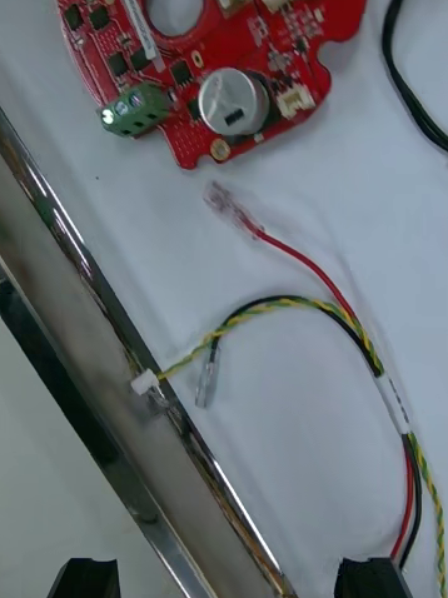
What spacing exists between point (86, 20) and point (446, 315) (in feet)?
0.47

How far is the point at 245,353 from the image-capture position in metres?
0.17

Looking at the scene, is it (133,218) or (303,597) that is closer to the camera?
(133,218)

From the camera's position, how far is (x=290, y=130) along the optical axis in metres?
0.15

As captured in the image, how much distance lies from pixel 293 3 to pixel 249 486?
158 mm

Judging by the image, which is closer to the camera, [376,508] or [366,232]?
[366,232]

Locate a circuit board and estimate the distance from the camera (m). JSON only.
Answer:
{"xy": [209, 48], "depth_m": 0.143}

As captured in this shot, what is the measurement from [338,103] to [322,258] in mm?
46

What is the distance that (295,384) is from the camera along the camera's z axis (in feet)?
0.56

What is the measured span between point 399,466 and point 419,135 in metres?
0.11

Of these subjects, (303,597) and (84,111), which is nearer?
(84,111)

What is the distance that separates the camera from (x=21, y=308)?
150 millimetres

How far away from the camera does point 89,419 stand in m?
0.15

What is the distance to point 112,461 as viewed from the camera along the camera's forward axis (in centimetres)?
15.8

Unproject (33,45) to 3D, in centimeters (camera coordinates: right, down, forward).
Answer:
(-6.0, -7.9, 16.0)

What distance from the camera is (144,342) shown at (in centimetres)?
17.8

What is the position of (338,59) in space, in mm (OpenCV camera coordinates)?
(33, -68, 145)

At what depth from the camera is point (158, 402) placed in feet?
0.57
